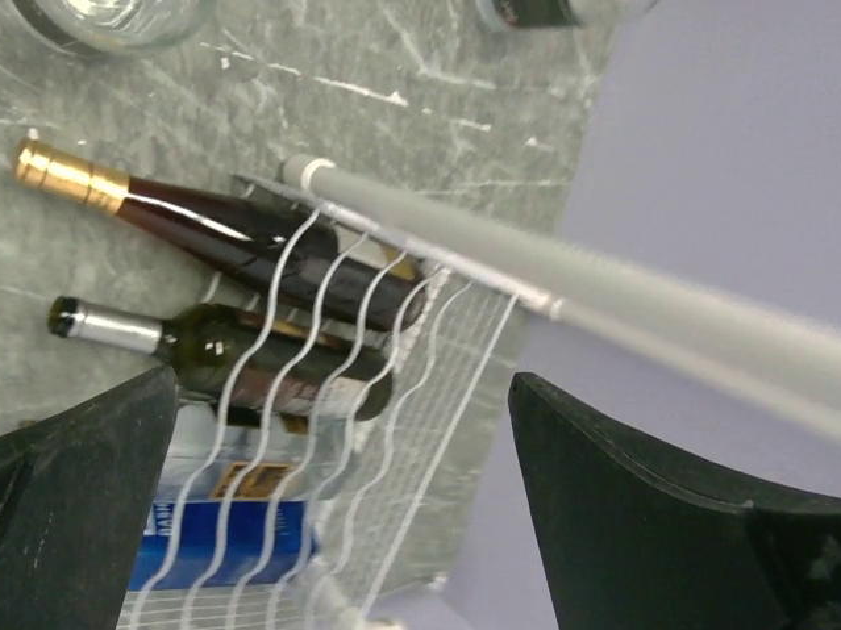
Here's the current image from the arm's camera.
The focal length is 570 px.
Prompt: If the bottle at (233, 230) were knocked straight sideways toward the closer of the photo's left and right edges, which edge would it head for, left or right?
Response: Left.

Prompt: Which of the gripper's sides, right or left, faces the gold foil cap at (50, 170) from the wrist camera's view?
Response: Left.

Prompt: In a photo editor, should I drag the gold foil cap at (50, 170) left or right to bring it horizontally closer to the bottle at (233, 230)?
Response: Right.

